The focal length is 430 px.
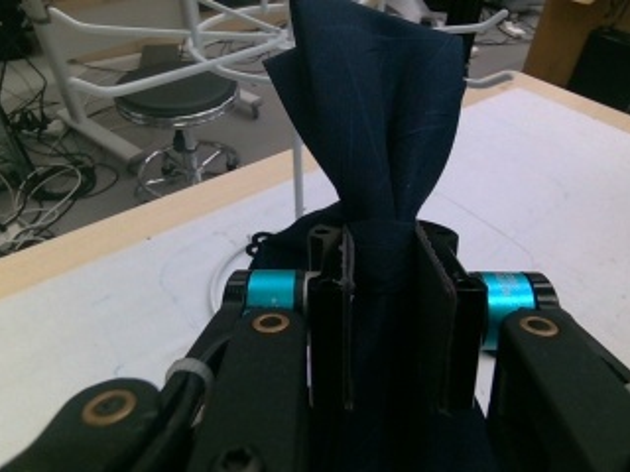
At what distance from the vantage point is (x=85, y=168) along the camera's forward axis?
1556 millimetres

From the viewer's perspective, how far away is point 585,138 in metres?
0.546

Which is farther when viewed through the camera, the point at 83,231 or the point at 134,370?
the point at 83,231

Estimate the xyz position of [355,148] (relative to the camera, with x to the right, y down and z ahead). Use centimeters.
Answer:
(0.8, -1.7, 8.0)

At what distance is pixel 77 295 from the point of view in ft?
1.140

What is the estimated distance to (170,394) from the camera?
0.062 metres

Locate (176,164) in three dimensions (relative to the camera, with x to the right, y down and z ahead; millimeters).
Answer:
(-468, -244, 1474)

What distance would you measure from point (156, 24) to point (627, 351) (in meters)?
1.941

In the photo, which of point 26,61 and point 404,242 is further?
point 26,61

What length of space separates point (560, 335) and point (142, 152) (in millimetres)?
1611

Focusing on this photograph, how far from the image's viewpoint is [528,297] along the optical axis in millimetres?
77

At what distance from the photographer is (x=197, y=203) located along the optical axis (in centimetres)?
46.1

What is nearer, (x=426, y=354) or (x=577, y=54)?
(x=426, y=354)

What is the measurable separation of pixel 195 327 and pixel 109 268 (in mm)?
103

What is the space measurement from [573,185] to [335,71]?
1.595 ft

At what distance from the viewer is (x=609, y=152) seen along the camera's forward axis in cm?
52.3

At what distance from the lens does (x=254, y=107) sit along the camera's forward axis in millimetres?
1883
